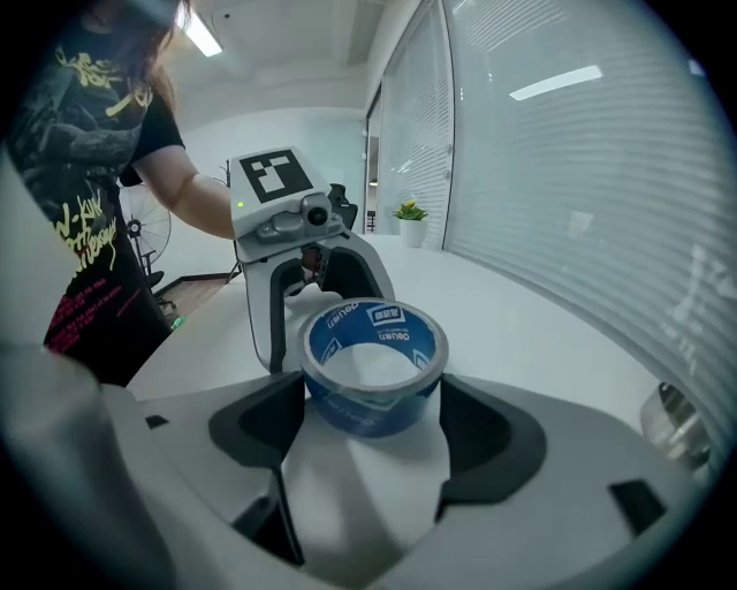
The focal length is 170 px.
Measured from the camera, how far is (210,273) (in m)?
2.11

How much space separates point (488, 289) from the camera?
0.28 metres

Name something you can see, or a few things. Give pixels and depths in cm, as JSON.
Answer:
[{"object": "roll", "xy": [375, 364], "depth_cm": 12.8}]

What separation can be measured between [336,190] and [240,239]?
1.59m

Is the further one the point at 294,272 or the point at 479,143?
the point at 479,143

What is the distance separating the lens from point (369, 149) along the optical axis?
6.410 ft

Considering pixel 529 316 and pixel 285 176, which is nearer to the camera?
pixel 285 176

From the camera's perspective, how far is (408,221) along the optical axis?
572 mm

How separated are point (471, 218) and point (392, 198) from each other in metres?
0.82

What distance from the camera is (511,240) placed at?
1.155 ft

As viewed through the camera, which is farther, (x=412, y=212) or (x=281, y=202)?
(x=412, y=212)

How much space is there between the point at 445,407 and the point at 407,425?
2.8cm

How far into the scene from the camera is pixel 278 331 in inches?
4.46

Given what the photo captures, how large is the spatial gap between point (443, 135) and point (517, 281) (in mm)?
621

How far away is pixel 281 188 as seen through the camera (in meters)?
0.12

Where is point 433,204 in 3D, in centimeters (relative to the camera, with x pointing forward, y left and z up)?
(67.1, -27.1, 36.6)

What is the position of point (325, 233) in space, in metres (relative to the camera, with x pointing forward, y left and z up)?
(0.157, 0.042, 0.054)

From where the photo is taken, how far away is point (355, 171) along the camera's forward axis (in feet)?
6.73
